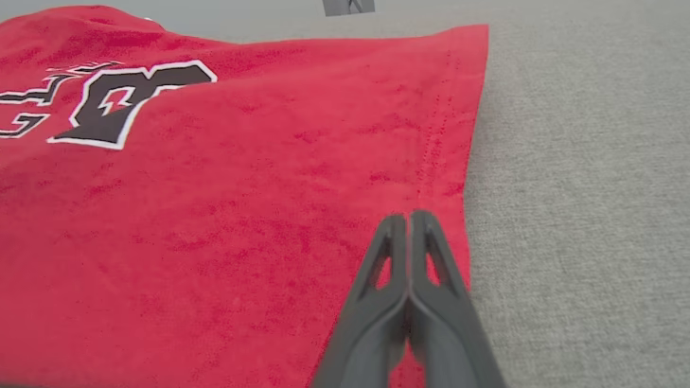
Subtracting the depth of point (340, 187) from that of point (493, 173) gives 33 mm.
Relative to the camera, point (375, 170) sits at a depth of 155 mm.
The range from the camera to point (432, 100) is 175 mm.
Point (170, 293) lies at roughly 153 mm from the camera.
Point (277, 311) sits 139 mm from the camera.
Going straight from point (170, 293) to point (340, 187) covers 62 mm.
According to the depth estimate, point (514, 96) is 226 mm from the camera.
